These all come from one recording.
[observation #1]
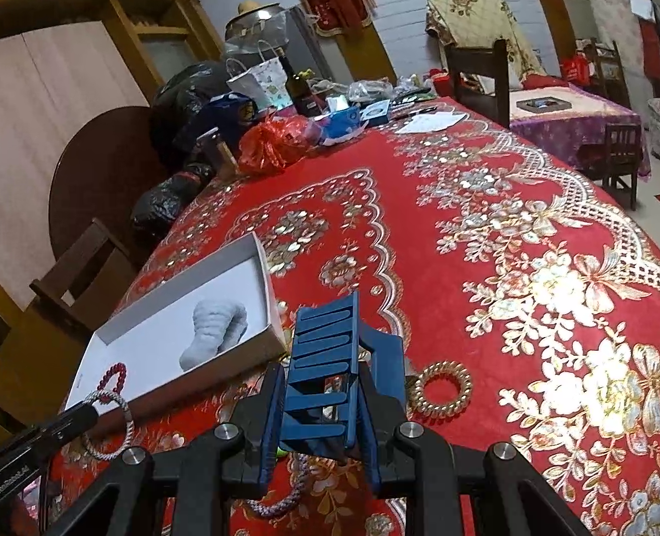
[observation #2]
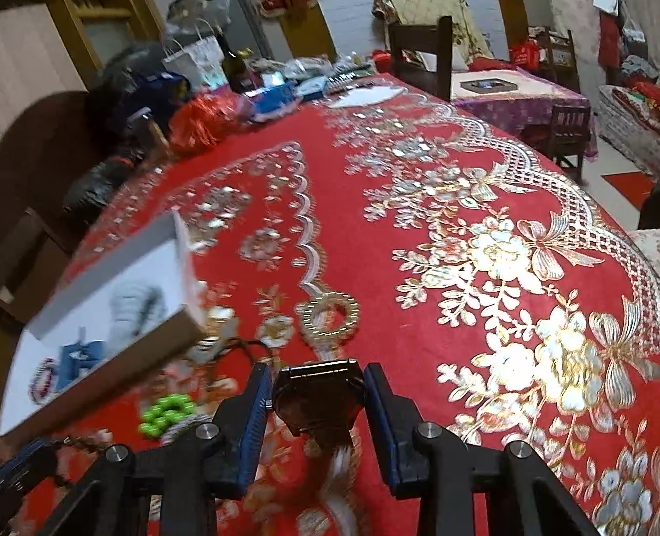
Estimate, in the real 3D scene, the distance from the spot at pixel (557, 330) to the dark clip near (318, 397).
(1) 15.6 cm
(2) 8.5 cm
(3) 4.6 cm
1

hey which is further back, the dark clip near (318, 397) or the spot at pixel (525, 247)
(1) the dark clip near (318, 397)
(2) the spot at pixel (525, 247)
2

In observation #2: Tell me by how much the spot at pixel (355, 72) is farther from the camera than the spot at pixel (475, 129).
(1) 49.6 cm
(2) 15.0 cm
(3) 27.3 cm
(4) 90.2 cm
1

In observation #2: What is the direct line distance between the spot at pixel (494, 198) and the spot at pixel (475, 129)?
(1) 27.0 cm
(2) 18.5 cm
2

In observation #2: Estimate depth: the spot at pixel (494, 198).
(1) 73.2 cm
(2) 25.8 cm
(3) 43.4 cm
2

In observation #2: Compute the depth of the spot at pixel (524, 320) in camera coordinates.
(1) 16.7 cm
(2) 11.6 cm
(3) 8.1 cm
1

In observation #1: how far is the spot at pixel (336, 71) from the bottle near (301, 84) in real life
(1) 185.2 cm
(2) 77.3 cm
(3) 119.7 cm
1

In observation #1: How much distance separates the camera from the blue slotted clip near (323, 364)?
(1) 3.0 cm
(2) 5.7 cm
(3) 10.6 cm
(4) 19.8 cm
3

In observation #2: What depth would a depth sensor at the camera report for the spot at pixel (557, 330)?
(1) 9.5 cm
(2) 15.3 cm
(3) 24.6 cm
2

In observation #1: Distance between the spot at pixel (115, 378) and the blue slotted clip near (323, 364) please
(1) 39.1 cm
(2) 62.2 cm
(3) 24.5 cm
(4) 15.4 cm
1

